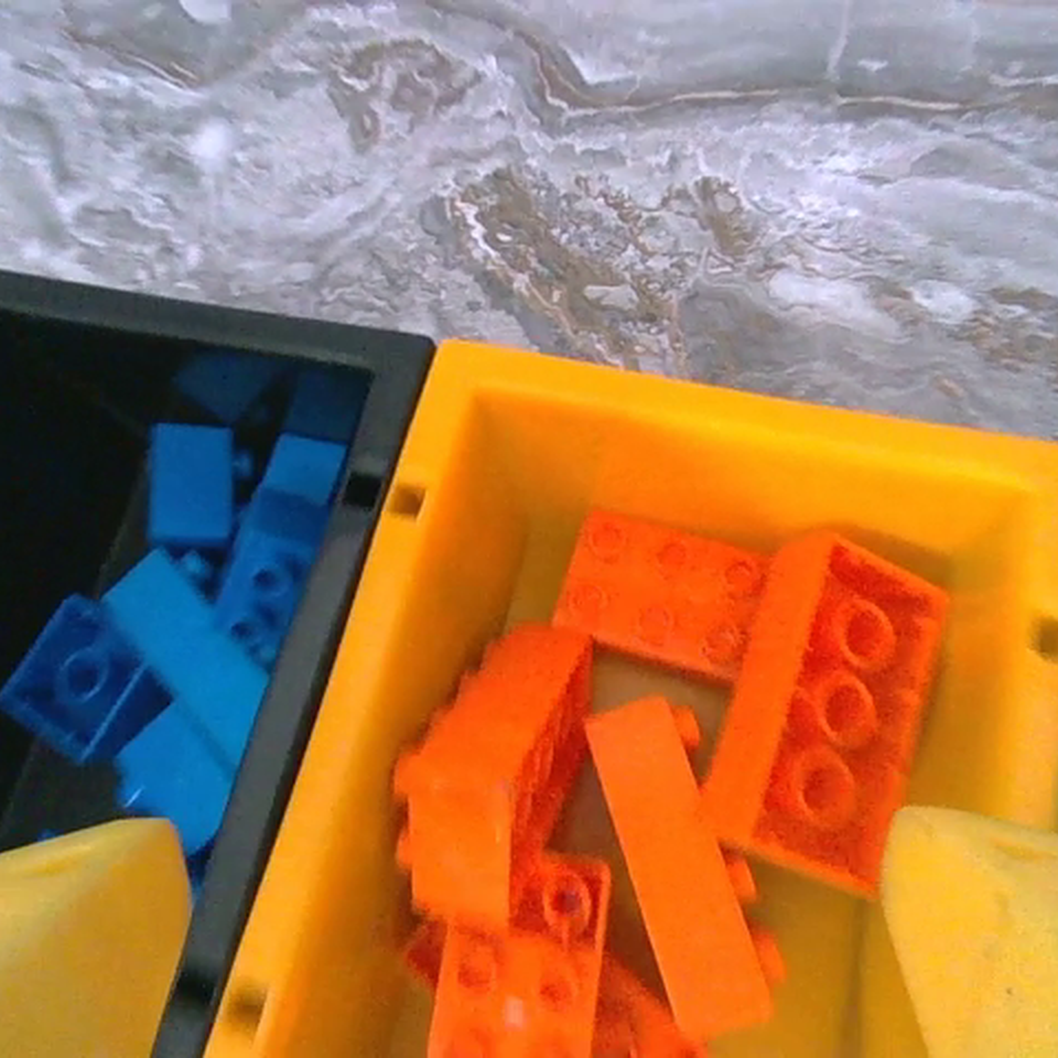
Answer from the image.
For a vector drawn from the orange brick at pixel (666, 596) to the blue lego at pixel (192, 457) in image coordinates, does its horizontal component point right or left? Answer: left
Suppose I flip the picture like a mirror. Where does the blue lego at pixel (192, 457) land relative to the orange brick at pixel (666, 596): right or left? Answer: right
